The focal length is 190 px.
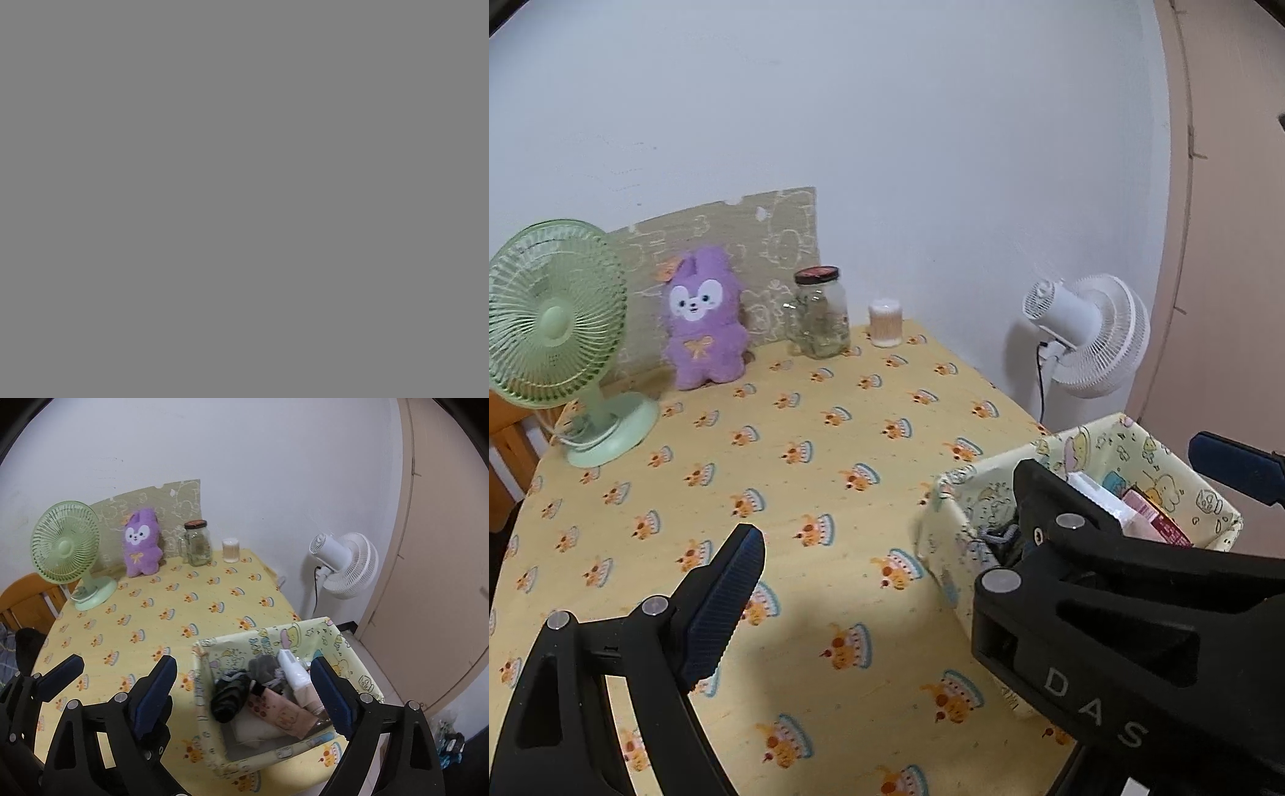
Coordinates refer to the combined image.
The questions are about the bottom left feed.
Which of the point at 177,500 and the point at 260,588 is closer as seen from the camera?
the point at 260,588

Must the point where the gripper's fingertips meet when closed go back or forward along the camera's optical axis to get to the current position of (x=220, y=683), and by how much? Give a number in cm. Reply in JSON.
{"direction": "forward", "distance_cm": 10.1}

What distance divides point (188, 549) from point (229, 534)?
0.19 meters

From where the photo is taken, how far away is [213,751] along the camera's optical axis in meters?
0.13

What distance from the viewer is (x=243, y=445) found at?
1.531 feet

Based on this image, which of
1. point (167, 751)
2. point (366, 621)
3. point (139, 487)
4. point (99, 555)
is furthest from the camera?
point (366, 621)

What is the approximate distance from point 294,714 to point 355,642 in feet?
4.41

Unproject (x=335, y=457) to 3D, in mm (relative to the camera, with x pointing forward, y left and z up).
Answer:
(532, -389, 632)

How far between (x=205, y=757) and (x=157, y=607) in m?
0.38

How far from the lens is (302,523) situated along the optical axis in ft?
2.32

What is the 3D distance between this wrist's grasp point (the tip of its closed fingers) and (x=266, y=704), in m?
0.11

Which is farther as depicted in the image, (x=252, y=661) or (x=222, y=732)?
(x=252, y=661)

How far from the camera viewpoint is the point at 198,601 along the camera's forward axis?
1.478ft

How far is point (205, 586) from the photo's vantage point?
499 mm

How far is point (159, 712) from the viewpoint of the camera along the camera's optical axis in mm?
78

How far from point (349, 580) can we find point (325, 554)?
13.1 cm

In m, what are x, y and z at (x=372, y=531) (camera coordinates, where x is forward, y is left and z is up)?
(0.804, -0.722, 0.426)

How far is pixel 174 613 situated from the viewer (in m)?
0.42

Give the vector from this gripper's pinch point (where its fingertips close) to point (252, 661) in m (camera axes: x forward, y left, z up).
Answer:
(0.120, -0.012, -0.036)

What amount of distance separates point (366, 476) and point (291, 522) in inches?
20.03

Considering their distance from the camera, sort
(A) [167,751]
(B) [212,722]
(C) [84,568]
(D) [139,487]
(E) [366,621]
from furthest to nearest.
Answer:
(E) [366,621] → (D) [139,487] → (C) [84,568] → (A) [167,751] → (B) [212,722]

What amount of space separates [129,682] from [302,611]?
951 mm

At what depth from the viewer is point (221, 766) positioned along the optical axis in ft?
0.38

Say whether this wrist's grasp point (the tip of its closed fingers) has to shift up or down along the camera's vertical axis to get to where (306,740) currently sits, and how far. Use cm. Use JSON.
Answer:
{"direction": "down", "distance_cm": 8.4}

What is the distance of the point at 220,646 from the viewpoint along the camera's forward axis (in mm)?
232

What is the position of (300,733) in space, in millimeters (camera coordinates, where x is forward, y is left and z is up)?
(181, -68, -149)
